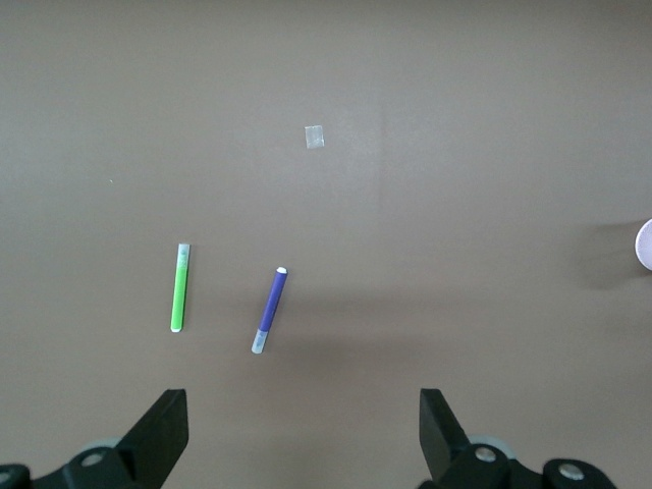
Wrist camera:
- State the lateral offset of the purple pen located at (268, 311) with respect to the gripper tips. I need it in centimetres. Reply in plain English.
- The lateral shift required before the jaws line up with the purple pen located at (268, 311) is 7.9cm to the left.
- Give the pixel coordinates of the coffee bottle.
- I can't spot any coffee bottle.
